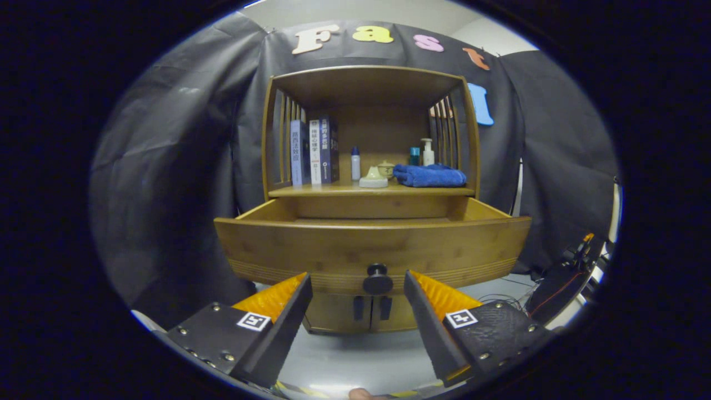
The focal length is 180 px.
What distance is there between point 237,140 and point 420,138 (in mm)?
805

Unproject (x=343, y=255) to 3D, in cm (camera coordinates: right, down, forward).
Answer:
(-1.9, 6.7, 21.3)

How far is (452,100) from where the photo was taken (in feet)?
1.402

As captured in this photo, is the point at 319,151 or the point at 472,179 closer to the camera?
the point at 472,179

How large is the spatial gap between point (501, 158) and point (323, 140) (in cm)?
92.1

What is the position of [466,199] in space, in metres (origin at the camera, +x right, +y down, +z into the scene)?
(0.276, -0.023, 0.410)

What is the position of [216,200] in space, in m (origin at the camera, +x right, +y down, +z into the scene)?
(-0.595, -0.032, 0.584)

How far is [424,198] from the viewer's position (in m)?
0.503

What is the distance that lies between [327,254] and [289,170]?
1.417 ft

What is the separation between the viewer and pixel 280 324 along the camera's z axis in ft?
0.225

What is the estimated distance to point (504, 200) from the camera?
2.685 ft

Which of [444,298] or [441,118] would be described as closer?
[444,298]

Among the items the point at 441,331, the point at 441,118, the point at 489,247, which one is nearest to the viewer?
the point at 441,331

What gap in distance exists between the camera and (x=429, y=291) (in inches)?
4.26

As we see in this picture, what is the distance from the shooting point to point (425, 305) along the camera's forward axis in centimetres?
8.9

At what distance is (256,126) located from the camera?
63.3cm

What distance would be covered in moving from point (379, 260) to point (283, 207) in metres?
0.327

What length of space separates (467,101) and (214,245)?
107.7 cm

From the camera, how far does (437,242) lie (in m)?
0.202

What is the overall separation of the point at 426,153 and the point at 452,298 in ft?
2.140

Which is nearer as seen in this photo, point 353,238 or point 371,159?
point 353,238

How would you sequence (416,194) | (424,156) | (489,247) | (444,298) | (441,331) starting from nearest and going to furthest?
(441,331), (444,298), (489,247), (416,194), (424,156)

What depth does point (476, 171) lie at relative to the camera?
38.7cm
